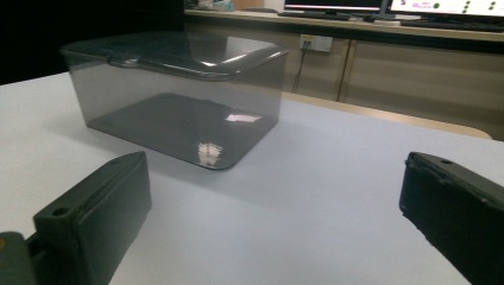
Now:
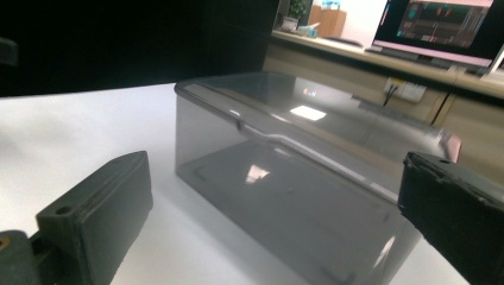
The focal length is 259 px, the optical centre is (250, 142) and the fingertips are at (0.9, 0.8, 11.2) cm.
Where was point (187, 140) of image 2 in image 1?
[89, 99]
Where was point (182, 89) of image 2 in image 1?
[65, 49]
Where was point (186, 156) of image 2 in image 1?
[94, 112]
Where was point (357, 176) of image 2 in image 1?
[195, 71]
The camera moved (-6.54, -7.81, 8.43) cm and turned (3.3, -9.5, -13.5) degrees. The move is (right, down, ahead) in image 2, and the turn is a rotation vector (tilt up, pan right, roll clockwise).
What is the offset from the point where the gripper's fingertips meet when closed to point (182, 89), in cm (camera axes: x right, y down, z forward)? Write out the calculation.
Same point in image 1: (65, 49)
Lens distortion: small
Corrected for the turn = (65, 49) rotated by (-3.3, 9.5, 13.5) degrees = (148, 41)
Shift in y = 41 − 89 = -48 px
Pixels from centre = 41 − 142 = -101 px
Depth = (focal length × move down − pixels from centre × move ahead) ÷ shift = (259 × (-7.81) − (-101) × 8.43) ÷ (-48) = (-2022.79 − (-851.43)) ÷ (-48) = -1171.36 ÷ (-48) = 24.4 cm
Right of the camera = (x − centre x) × depth ÷ focal length = (182 − 250) × 24.4 ÷ 259 = -6.4 cm
Down from the camera = (y − centre y) × depth ÷ focal length = (89 − 142) × 24.4 ÷ 259 = -5.0 cm
From the fingertips = (right, down, depth) − fingertips = (-6.4, -5.0, 24.4) − (0.9, 0.8, 11.2) = (-7.3, -5.8, 13.2) cm
If I closed now, would that point be between the fingertips? no
